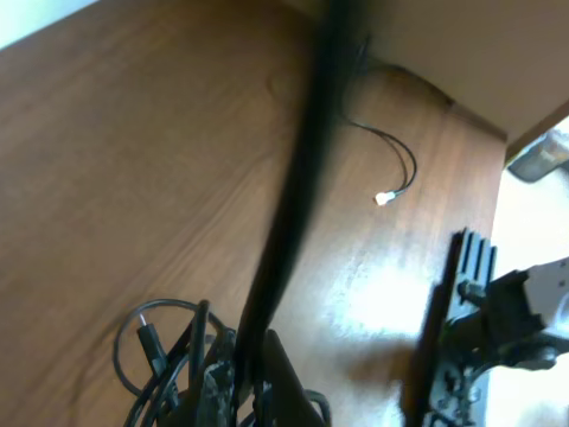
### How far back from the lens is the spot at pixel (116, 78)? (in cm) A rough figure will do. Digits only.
58

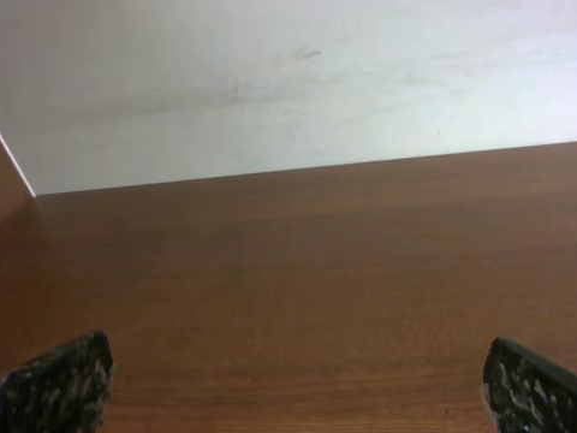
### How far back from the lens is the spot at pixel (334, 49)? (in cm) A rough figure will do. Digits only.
54

